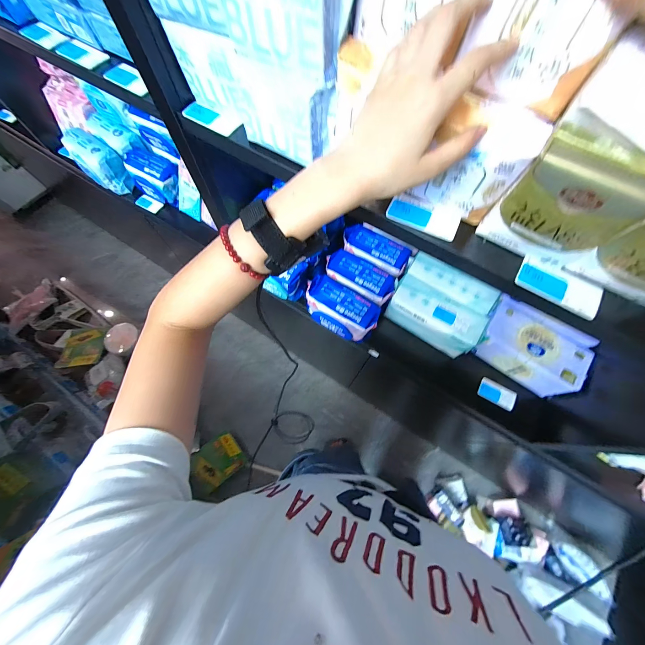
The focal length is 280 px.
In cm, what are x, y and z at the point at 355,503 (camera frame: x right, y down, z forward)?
(2.9, 15.9, 24.2)

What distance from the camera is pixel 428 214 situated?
318mm

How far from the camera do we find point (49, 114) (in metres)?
0.856

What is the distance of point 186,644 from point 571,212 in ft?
1.214

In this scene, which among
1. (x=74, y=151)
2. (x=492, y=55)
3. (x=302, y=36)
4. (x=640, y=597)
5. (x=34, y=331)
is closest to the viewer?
(x=492, y=55)

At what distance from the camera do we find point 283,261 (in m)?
0.239

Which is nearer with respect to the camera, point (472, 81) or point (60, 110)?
point (472, 81)

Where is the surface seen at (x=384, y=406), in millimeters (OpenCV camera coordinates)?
(294, 400, 1306)

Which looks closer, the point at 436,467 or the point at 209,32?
the point at 209,32

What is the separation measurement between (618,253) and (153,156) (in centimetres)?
101.9

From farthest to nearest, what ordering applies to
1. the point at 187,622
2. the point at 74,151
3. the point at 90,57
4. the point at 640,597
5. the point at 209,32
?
1. the point at 640,597
2. the point at 74,151
3. the point at 90,57
4. the point at 209,32
5. the point at 187,622

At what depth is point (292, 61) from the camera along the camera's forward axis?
252 mm

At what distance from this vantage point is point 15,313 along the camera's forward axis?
1373 millimetres

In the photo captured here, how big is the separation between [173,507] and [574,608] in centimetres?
152.1

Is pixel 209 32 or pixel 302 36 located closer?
pixel 302 36

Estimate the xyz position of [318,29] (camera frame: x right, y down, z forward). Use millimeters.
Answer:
(-3, -239, 225)

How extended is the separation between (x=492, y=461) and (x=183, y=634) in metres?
1.393

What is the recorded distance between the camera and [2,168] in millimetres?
1418

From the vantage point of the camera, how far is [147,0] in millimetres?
294

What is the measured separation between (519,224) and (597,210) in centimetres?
5.5

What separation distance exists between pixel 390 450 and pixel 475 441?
36.6 centimetres

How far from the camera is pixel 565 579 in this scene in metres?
0.994

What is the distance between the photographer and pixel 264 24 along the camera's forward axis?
0.780 ft
